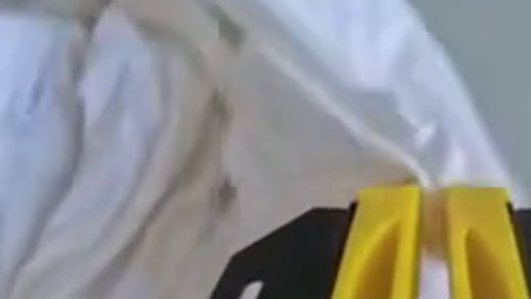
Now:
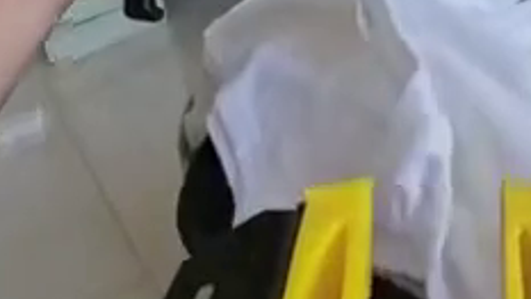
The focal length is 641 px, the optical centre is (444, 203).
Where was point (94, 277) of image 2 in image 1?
out of view
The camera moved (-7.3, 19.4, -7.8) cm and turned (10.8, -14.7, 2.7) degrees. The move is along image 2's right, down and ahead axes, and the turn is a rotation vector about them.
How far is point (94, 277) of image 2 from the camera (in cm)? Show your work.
In image 1: out of view, so can't triangulate
Depth by eye: about 124.6 cm
